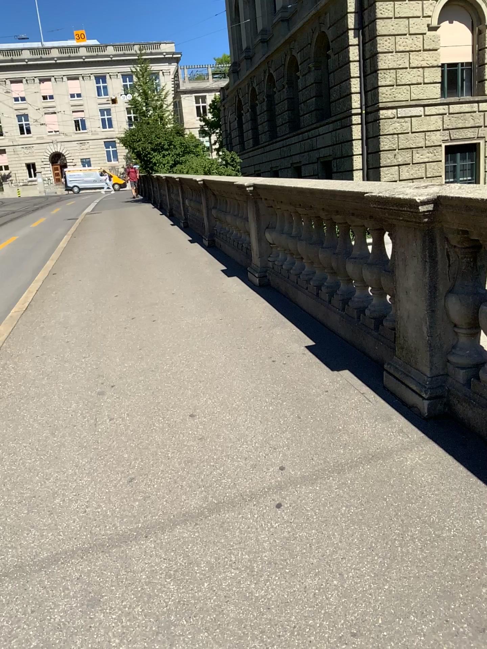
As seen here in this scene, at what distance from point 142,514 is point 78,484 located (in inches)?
17.2

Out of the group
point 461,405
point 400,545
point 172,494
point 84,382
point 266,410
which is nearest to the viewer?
point 400,545

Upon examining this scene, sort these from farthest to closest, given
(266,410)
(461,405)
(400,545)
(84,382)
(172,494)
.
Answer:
1. (84,382)
2. (266,410)
3. (461,405)
4. (172,494)
5. (400,545)

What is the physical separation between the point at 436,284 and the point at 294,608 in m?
1.56

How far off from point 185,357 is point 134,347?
0.54 meters

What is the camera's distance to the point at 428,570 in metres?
1.72

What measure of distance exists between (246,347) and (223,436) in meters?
1.29

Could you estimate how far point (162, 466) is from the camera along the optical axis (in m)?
2.49

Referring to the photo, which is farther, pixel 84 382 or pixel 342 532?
pixel 84 382

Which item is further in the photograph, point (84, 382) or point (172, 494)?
point (84, 382)

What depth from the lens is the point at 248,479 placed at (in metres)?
2.31

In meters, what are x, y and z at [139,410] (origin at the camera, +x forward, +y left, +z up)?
(3.10, 0.60, -0.50)

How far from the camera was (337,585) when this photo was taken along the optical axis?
5.58 feet

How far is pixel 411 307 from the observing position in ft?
8.88

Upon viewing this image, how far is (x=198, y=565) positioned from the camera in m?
1.86

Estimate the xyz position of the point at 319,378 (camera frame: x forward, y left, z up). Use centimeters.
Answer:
(327, -45, -33)

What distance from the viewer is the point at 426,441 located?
7.88 feet

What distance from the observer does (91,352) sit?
4164mm

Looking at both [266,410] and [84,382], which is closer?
[266,410]

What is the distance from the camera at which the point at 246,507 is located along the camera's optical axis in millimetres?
2135

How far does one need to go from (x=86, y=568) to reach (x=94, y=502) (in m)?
0.40

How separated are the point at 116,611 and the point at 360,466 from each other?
3.65ft

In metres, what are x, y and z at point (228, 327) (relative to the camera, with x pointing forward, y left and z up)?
(4.41, 0.13, -0.04)
